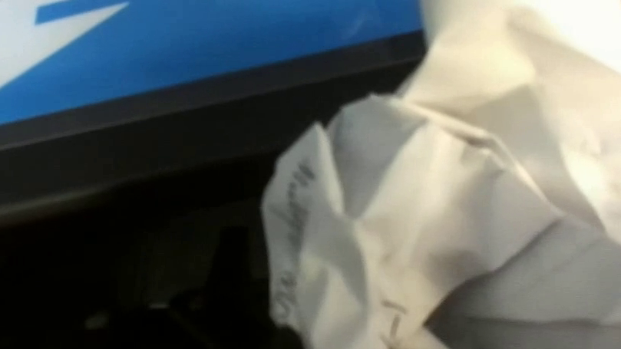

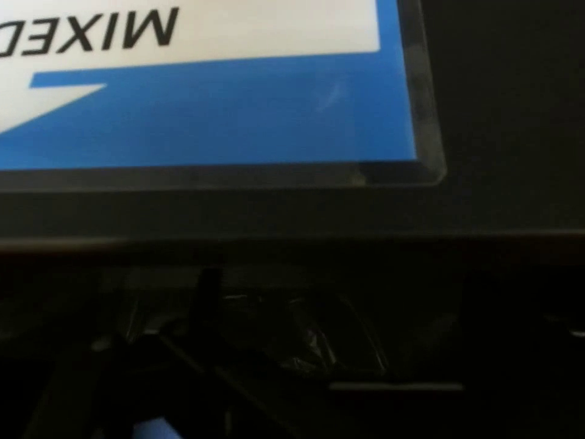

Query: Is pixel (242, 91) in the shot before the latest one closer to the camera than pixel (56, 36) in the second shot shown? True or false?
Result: true
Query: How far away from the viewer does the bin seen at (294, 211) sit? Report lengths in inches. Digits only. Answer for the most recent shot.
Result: 4
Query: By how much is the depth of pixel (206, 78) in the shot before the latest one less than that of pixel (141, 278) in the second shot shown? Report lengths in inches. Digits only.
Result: 15
